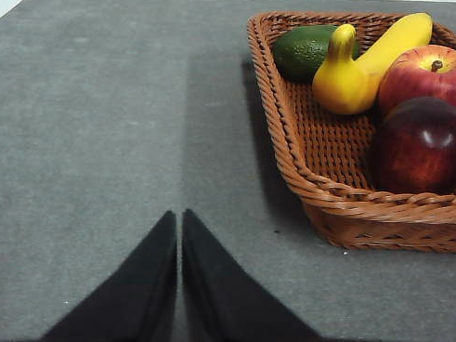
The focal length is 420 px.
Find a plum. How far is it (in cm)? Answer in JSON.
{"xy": [421, 143], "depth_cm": 25.0}
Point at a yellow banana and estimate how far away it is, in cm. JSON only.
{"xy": [358, 67], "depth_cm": 32.8}
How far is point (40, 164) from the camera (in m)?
0.327
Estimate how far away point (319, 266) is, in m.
0.252
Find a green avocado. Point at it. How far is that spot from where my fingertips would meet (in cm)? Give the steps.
Where the fingertips would meet: pixel (183, 222), depth: about 12.3 cm
Green avocado: pixel (306, 50), depth: about 40.2 cm
Forward = object depth - fingertip depth = 40.2 - 12.3 = 27.9 cm
Right of the fingertips: about 11.9 cm
Down from the fingertips: about -9.7 cm
Total distance = sqrt(forward^2 + right^2 + down^2) = sqrt(27.9^2 + 11.9^2 + (-9.7)^2) = 31.8 cm
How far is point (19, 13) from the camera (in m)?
0.628
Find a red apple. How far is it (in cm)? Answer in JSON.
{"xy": [424, 74], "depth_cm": 30.9}
